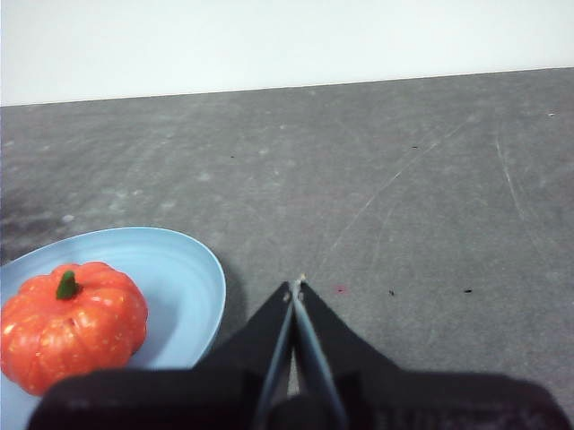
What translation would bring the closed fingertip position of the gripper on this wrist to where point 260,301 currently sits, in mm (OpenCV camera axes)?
(-25, 39, 163)

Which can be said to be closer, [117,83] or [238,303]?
[238,303]

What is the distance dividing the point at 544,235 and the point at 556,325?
0.10 metres

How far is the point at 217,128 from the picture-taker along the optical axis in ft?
1.96

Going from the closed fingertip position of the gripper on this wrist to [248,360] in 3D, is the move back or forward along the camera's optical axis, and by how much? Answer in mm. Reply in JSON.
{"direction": "back", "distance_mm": 53}

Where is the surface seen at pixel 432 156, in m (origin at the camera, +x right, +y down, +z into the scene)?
(0.157, -0.066, 0.460)

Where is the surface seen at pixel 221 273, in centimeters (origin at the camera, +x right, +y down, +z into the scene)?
(-5.2, 4.3, 28.8)

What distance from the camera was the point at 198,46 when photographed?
0.72 m

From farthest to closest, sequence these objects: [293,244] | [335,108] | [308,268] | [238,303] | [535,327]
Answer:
[335,108] > [293,244] > [308,268] > [238,303] > [535,327]

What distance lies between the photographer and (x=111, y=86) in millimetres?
775

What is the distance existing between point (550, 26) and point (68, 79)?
33.81 inches

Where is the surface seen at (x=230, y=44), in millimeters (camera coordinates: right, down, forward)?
(-113, -300, 716)

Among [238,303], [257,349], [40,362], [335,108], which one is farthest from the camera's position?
[335,108]

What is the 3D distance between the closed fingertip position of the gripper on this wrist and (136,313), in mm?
153

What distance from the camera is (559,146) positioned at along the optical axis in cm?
45.4

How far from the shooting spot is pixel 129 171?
500mm

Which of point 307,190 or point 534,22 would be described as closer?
point 307,190

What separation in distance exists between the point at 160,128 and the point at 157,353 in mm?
434

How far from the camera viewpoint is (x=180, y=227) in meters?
0.39

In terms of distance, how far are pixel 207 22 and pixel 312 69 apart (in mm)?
197

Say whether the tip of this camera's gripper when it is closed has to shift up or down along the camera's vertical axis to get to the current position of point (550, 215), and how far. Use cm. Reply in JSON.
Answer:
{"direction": "up", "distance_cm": 2.5}

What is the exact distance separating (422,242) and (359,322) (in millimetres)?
102

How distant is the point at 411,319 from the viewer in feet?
0.89

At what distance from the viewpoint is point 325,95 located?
68.7 cm

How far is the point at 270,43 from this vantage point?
710mm

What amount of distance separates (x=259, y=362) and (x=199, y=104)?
680 mm

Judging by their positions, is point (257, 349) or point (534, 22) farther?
point (534, 22)
